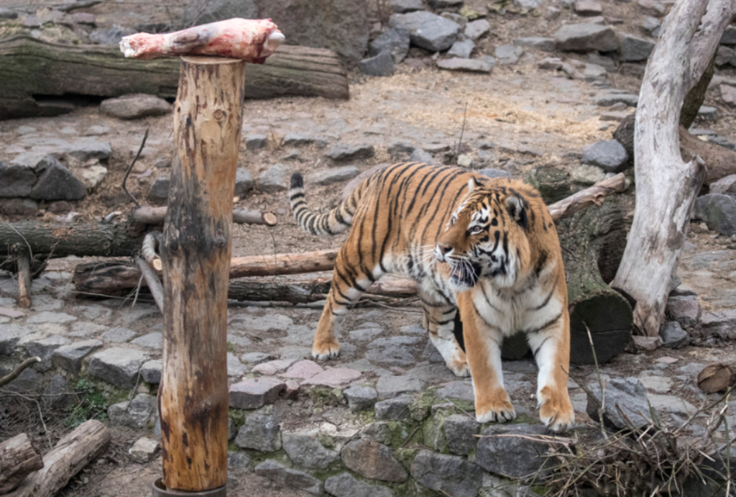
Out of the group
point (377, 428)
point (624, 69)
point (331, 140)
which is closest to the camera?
point (377, 428)

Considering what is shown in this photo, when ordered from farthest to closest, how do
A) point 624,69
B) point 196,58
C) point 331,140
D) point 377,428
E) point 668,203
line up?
point 624,69
point 331,140
point 668,203
point 377,428
point 196,58

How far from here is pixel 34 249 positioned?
11477mm

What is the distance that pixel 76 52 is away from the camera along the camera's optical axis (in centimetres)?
1725

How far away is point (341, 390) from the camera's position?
28.2 feet

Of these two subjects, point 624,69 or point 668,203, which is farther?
point 624,69

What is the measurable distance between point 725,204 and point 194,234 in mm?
8718

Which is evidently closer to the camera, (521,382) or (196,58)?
(196,58)

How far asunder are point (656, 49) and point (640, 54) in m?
10.6

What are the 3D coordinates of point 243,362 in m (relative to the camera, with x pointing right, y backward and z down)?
(-0.86, -9.58, 0.78)

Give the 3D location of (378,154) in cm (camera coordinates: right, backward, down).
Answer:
(12, -1608, -109)

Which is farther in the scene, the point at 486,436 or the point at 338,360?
the point at 338,360

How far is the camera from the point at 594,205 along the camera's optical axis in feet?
32.6

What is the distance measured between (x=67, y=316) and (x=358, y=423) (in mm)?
3713

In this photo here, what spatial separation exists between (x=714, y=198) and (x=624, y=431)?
7748 millimetres

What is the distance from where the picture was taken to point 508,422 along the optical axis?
7.15 meters

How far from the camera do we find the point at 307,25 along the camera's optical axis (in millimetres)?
20016

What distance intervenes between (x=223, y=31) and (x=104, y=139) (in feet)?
36.4

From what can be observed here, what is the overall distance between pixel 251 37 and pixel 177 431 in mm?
1868

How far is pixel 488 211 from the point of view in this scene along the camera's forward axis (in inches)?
266

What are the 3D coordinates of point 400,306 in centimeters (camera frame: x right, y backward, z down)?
(27, -1172, 49)

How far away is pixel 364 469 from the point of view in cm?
823

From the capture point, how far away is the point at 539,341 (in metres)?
7.08
